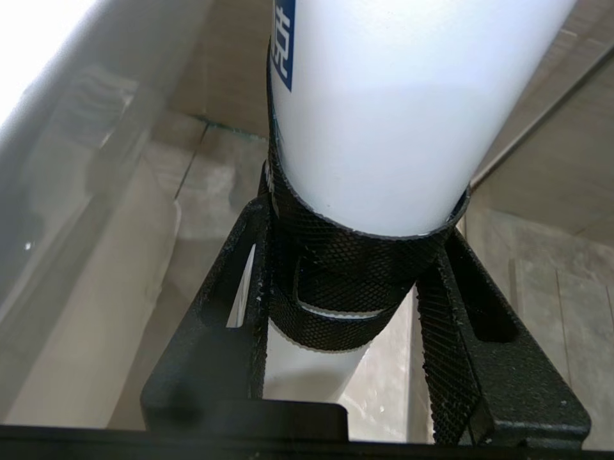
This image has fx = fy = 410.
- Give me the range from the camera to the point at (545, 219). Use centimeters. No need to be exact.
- approx. 66 centimeters
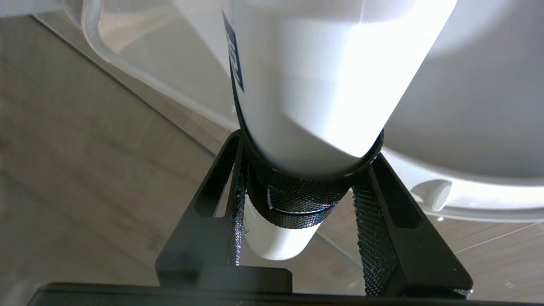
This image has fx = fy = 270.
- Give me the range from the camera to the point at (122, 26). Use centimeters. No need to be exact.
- approx. 21 centimeters
